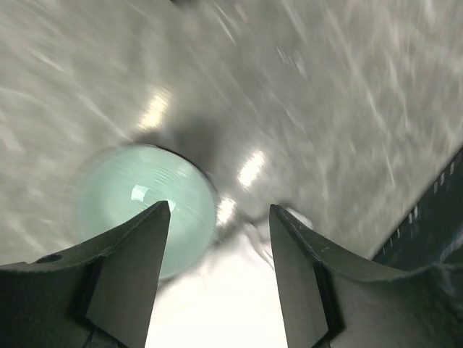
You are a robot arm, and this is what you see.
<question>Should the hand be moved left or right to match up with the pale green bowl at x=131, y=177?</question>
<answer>left</answer>
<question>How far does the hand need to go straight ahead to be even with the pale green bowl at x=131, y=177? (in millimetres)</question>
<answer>66 millimetres</answer>
